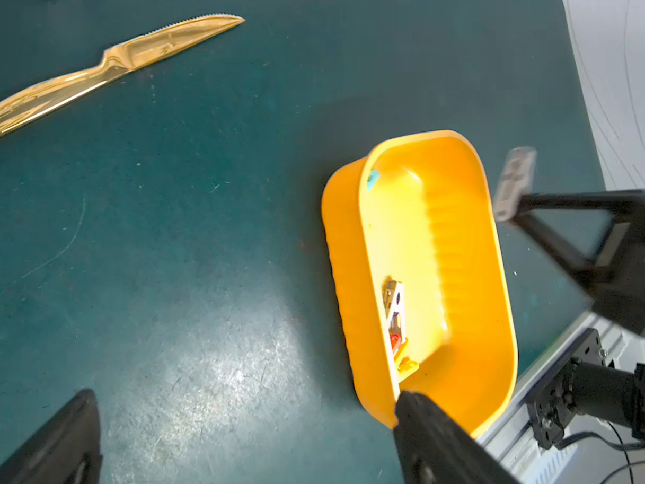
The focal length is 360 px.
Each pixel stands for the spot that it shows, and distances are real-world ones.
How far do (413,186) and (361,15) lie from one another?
0.173 metres

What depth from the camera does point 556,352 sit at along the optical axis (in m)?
0.574

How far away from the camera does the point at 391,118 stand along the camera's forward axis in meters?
0.387

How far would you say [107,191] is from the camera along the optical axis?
21.6cm

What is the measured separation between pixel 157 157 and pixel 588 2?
755mm

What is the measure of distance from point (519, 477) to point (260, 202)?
46.2cm

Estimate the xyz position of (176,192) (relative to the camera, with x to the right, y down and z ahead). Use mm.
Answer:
(-108, -35, 245)

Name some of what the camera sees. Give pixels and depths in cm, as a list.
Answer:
- knife (98,74): 21.0 cm

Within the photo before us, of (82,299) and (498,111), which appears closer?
(82,299)

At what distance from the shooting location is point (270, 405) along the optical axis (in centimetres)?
29.3

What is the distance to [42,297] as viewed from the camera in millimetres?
193

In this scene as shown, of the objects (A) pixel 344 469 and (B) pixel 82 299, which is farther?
(A) pixel 344 469

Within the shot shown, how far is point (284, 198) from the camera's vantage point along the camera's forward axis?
0.304 m

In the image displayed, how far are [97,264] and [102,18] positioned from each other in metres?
0.159

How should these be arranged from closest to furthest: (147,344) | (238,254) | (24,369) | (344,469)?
(24,369) < (147,344) < (238,254) < (344,469)

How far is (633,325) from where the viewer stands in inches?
9.59

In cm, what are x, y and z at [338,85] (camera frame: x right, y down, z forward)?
(1.3, -14.2, 34.4)

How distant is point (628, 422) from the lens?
51.3 cm
